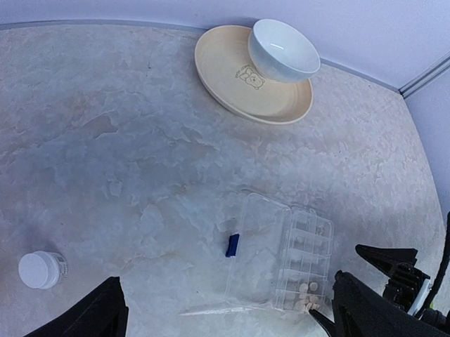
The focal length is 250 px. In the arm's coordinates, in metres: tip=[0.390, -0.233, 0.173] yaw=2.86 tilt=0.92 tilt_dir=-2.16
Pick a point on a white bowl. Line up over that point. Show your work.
White bowl: at (274, 35)
Going straight down, the gripper lands at: (170, 277)
Offset right in the picture: about 0.130 m
Offset up in the picture: about 0.353 m
Picture right, in the arm's axes = (cos(yaw), sin(yaw)) = (cos(2.86), sin(2.86)) = (-0.961, 0.278)
Picture up, in the arm's axes = (-sin(yaw), cos(yaw)) = (-0.278, -0.961)
Move = offset right * picture right + offset up * picture up = 0.130 * (-0.961, 0.278) + 0.353 * (-0.278, -0.961) = (-0.223, -0.303) m
Goal = tip + move = (0.390, -0.233) + (-0.223, -0.303) = (0.167, -0.536) m
Length of the move = sqrt((-0.223)^2 + (-0.303)^2) = 0.376 m
Already lined up (within 0.02 m)? 0.376 >= 0.02, so no
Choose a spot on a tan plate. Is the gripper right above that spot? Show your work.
Tan plate: at (228, 75)
Going straight down, the gripper lands at: (170, 277)
Offset right in the picture: about 0.067 m
Offset up in the picture: about 0.277 m
Picture right, in the arm's axes = (cos(yaw), sin(yaw)) = (cos(2.86), sin(2.86)) = (-0.961, 0.278)
Picture up, in the arm's axes = (-sin(yaw), cos(yaw)) = (-0.278, -0.961)
Move = offset right * picture right + offset up * picture up = 0.067 * (-0.961, 0.278) + 0.277 * (-0.278, -0.961) = (-0.141, -0.248) m
Goal = tip + move = (0.390, -0.233) + (-0.141, -0.248) = (0.249, -0.481) m
Length of the move = sqrt((-0.141)^2 + (-0.248)^2) = 0.285 m
Lined up (within 0.02 m)? 0.285 >= 0.02, so no
